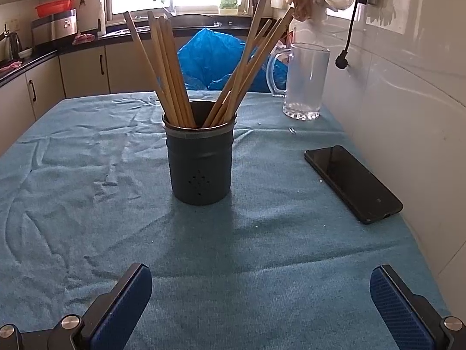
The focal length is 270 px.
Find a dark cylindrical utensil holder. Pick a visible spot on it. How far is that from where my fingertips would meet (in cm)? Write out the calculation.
Where the fingertips would meet: at (262, 262), depth: about 12.9 cm
Dark cylindrical utensil holder: at (199, 154), depth: about 26.3 cm
Ahead = object depth - fingertip depth = 26.3 - 12.9 = 13.4 cm
Right of the fingertips: about -6.3 cm
Down from the fingertips: about -7.2 cm
Distance = sqrt(ahead^2 + right^2 + down^2) = sqrt(13.4^2 + (-6.3)^2 + (-7.2)^2) = 16.5 cm
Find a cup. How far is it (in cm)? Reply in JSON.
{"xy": [307, 66], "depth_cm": 46.4}
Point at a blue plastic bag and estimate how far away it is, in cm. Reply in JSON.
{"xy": [209, 58], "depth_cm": 79.2}
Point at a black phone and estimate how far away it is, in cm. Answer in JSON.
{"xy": [365, 195], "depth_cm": 34.0}
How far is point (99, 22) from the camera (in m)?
1.31
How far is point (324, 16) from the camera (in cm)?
80.8
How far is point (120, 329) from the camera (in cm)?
7.5
